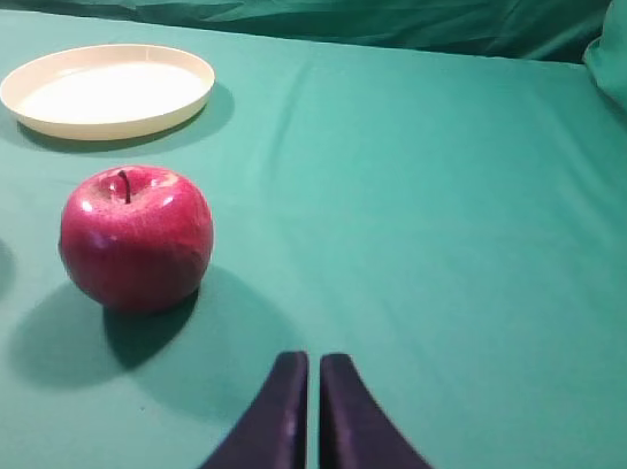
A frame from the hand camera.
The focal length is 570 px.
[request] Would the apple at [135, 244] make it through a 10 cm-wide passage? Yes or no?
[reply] yes
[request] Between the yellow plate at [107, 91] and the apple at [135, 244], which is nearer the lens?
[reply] the apple
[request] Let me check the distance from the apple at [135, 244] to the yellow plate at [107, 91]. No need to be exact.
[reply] 33 cm
